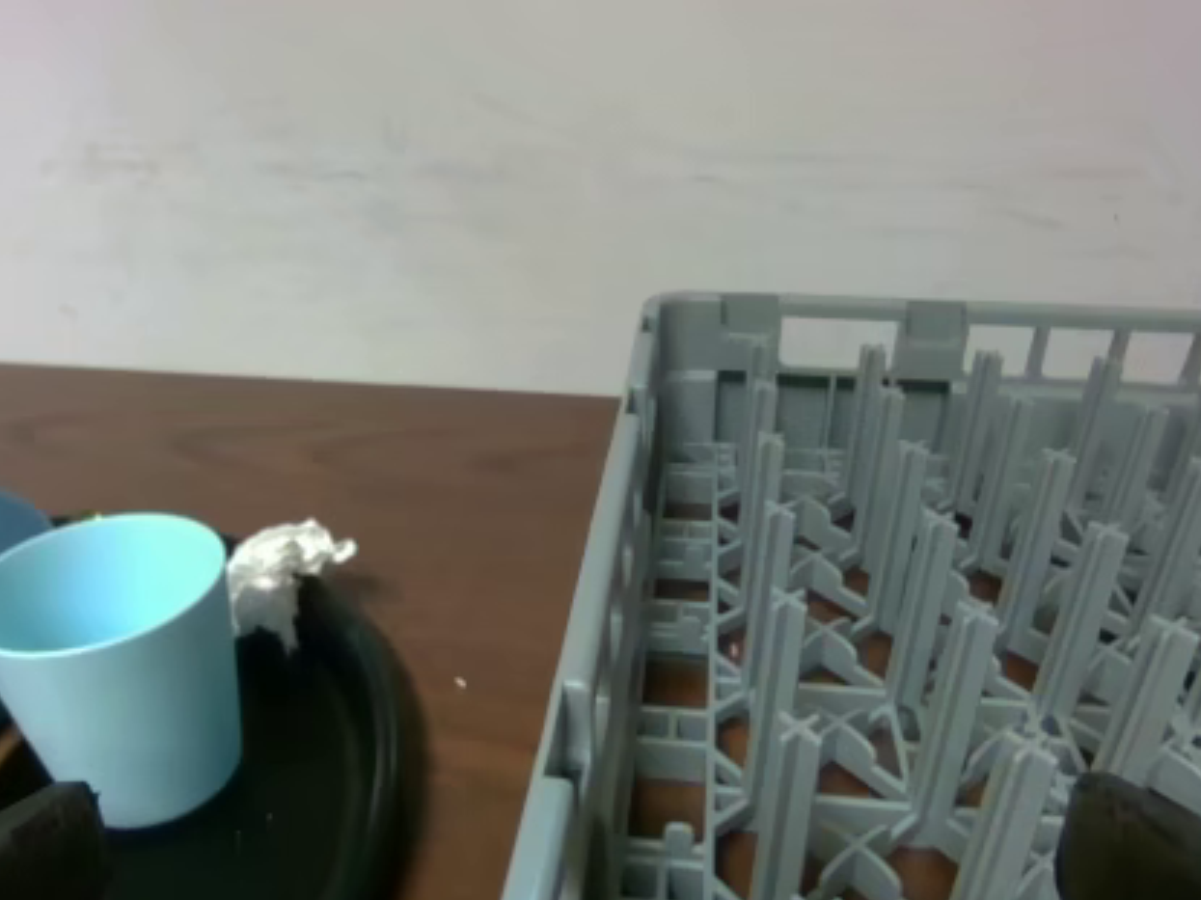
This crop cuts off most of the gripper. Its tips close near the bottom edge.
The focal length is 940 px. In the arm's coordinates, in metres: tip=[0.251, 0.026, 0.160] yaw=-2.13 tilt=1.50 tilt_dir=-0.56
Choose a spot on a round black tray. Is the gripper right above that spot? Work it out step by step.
Round black tray: at (253, 884)
Going straight down, the gripper lands: below the picture
Error right in the picture ≈ -0.108 m
Error up in the picture ≈ 0.135 m
Picture right, in the arm's axes = (cos(yaw), sin(yaw)) = (cos(-2.13), sin(-2.13)) = (-0.531, -0.848)
Picture up, in the arm's axes = (-sin(yaw), cos(yaw)) = (0.848, -0.531)
Move = error right · picture right + error up · picture up = -0.108 · (-0.531, -0.848) + 0.135 · (0.848, -0.531) = (0.172, 0.020) m
New position = tip + move = (0.251, 0.026) + (0.172, 0.020) = (0.423, 0.046) m
Distance to move = √(0.172² + 0.020²) = 0.173 m
Lined up (within 0.02 m)? 0.173 ≥ 0.02, so no
